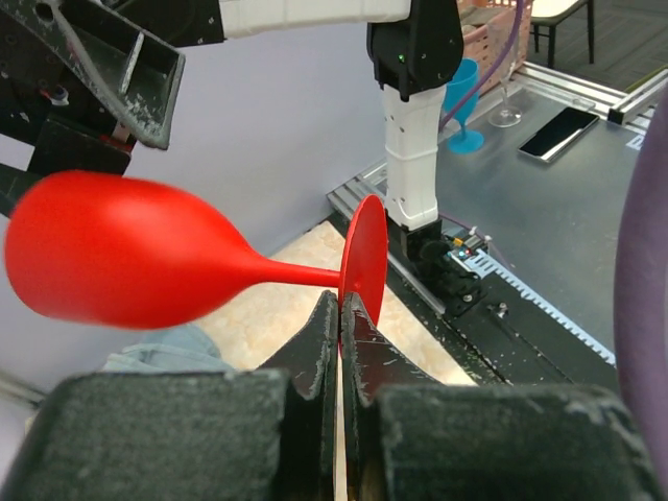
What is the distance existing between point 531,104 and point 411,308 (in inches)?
21.92

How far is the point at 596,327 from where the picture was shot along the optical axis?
21.89 inches

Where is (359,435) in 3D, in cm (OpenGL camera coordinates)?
(0.3, -2.3, -5.1)

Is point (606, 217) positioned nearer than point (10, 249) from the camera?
No

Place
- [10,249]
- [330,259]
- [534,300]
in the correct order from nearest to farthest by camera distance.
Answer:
[10,249], [534,300], [330,259]

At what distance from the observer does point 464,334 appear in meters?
0.61

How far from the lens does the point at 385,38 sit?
416mm

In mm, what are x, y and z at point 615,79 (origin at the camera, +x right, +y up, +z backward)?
(1321, 820, -1928)

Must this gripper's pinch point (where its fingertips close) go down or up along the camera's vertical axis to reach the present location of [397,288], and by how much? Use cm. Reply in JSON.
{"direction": "down", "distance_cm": 4.5}

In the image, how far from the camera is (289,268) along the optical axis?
0.607 feet

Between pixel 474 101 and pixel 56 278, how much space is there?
810 mm

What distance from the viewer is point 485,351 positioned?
58.5 cm

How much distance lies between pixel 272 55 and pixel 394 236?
0.37 m

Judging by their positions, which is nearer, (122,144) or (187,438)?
(187,438)

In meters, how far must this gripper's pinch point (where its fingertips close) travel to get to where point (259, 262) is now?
0.06

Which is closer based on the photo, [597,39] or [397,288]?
[397,288]

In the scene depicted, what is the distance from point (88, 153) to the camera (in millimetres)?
258

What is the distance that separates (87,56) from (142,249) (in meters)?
0.10

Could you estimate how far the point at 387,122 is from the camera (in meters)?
0.49

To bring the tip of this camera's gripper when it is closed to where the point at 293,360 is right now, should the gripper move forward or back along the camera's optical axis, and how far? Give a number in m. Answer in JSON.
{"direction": "back", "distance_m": 0.063}

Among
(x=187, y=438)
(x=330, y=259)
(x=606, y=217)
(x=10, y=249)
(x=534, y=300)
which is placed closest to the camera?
(x=187, y=438)

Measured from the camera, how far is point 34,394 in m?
0.81

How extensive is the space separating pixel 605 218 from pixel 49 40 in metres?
0.74

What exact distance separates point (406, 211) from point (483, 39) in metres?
0.52

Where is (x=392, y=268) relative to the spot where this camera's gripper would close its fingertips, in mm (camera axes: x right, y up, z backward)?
(95, -12, -583)

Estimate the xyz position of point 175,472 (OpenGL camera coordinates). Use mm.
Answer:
(-12, -16, -30)

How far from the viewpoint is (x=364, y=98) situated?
81.8 cm
